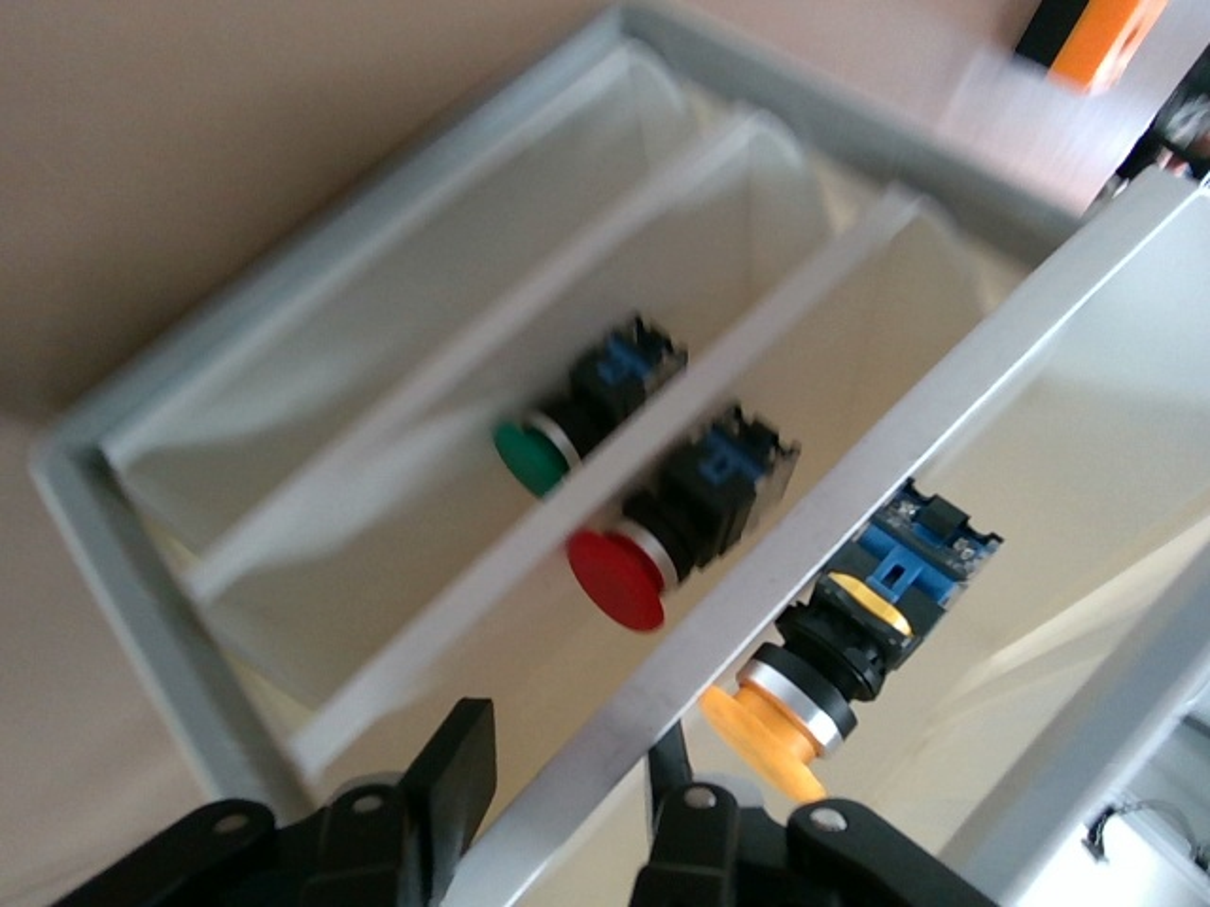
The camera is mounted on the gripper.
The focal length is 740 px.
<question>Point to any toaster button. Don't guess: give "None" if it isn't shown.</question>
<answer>None</answer>
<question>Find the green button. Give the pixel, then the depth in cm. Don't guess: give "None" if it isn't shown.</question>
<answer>(x=530, y=454), 28 centimetres</answer>
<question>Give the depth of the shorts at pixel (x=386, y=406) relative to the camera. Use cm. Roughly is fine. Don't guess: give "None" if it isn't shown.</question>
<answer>None</answer>
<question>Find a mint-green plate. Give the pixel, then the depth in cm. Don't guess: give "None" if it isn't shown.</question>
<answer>None</answer>
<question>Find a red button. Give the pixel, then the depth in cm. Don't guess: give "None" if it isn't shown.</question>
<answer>(x=613, y=575), 22 centimetres</answer>
